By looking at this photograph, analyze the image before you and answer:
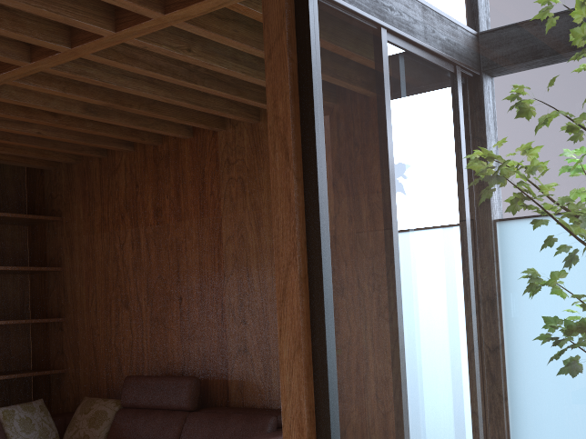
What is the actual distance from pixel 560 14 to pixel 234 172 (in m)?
2.98

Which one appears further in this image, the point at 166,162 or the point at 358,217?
the point at 166,162

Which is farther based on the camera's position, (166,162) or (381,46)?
(166,162)

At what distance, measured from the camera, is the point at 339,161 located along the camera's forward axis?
273 centimetres

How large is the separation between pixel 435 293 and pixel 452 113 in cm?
55

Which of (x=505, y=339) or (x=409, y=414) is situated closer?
(x=505, y=339)

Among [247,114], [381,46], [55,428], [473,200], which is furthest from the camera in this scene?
[55,428]

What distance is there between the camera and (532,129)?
7.70 ft

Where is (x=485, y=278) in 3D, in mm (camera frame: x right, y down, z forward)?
(570, 176, 2398)

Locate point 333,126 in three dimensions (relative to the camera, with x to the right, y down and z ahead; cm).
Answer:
(14, -31, 275)

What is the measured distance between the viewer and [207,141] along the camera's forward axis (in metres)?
5.21

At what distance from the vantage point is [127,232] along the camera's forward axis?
5.60 metres

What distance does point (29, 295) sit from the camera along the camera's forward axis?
621cm

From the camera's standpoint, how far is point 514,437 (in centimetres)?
231

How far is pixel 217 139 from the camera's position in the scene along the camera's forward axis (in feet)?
16.9

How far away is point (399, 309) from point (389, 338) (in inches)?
4.0

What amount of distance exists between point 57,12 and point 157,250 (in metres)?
2.55

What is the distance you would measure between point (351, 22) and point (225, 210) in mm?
2511

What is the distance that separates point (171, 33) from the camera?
3.58 meters

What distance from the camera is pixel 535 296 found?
231 cm

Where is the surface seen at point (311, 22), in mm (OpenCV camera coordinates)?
(63, -676, 2812)

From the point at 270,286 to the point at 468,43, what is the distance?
2.62m

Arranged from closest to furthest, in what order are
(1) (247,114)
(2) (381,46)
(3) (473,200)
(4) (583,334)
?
(4) (583,334)
(3) (473,200)
(2) (381,46)
(1) (247,114)
